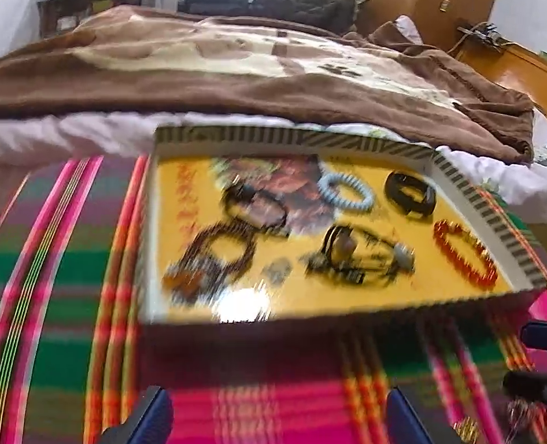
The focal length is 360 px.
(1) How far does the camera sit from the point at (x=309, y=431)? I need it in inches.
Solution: 6.3 inches
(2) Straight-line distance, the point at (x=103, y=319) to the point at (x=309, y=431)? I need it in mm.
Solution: 137 millimetres
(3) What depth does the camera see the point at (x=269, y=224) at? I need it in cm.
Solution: 27.4 centimetres
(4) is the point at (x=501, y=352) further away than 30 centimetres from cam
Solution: no
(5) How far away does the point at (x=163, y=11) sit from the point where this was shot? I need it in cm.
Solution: 145.8 centimetres
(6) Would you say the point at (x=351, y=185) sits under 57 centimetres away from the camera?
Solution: yes
